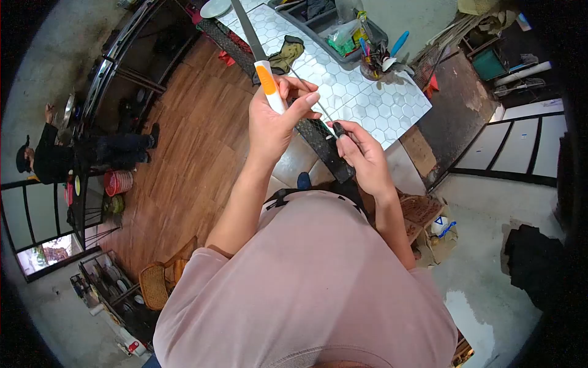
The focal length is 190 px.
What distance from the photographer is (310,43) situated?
0.663m

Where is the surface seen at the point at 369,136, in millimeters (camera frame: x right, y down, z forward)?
(132, -68, 269)

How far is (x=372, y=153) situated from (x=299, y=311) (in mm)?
241

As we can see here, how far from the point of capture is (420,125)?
1221 millimetres

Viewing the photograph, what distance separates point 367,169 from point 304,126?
0.489 m

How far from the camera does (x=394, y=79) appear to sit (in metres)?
0.624

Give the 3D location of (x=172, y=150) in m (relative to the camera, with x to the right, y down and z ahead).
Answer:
(-1.082, -0.286, 1.562)

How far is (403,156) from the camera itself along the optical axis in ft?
4.158

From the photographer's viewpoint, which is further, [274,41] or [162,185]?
[162,185]

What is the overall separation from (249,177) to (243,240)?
0.459 ft

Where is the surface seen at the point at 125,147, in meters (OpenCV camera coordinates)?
(-1.726, -0.360, 1.473)

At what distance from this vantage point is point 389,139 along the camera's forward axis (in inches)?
25.91

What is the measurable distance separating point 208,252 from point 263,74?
30.4 centimetres

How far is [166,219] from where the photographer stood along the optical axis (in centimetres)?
163.1

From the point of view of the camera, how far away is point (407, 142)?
1.253m

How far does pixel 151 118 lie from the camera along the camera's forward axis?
149.2 cm

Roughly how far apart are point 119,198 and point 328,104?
2378 millimetres

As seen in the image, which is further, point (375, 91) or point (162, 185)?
point (162, 185)

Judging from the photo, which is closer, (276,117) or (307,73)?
(276,117)

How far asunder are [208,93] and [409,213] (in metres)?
1.801

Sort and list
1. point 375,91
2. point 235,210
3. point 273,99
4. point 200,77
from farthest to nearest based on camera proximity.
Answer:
point 200,77, point 375,91, point 235,210, point 273,99

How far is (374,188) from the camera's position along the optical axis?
0.276 metres

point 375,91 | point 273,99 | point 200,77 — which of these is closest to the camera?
point 273,99
